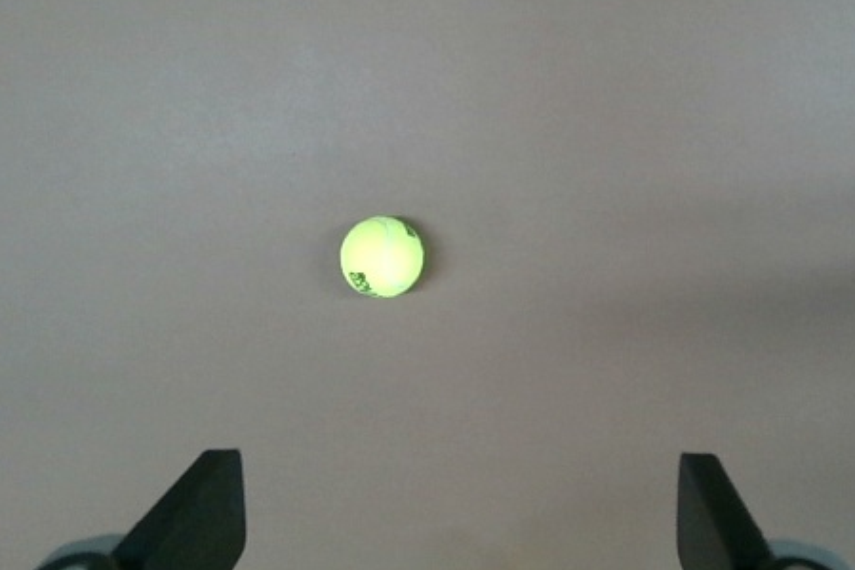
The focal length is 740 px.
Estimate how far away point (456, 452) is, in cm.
66.6
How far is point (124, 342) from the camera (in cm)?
65.8
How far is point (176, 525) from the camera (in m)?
0.122
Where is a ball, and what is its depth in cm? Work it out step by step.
Location: (379, 254)
Endpoints: (341, 256), (423, 256)
Apparent size = 423 - 341 = 82 px
Physical size ≈ 6.7 cm
Distance = focal length · physical size / apparent size = 740 · 6.7 / 82 = 60.5 cm
